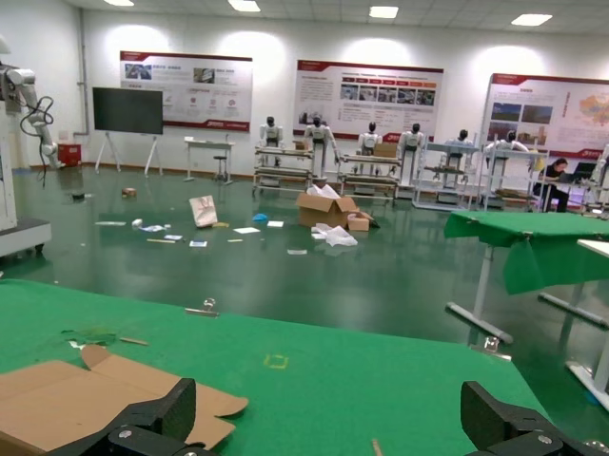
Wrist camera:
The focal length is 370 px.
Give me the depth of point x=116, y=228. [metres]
4.010 metres
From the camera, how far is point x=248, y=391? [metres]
0.580 metres
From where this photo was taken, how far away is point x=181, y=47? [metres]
7.299 metres
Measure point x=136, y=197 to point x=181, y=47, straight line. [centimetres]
360.4 centimetres
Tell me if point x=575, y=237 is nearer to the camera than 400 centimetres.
yep
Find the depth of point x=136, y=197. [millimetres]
5515 millimetres
